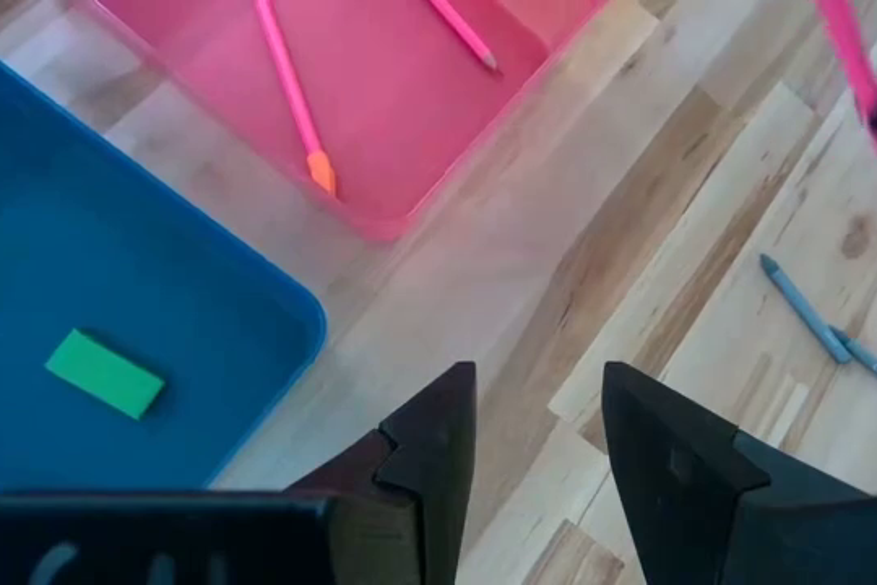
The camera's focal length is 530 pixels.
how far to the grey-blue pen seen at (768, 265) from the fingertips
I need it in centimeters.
27.5 cm
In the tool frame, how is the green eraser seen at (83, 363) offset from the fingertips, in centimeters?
left: 20.2 cm / down: 5.5 cm / forward: 11.7 cm
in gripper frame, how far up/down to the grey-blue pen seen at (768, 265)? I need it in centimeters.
down: 3.9 cm
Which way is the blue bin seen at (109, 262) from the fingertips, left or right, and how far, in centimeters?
left: 20.0 cm
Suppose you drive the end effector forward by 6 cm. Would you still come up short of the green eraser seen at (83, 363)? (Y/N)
Y
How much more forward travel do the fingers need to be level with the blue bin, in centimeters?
14.6 cm
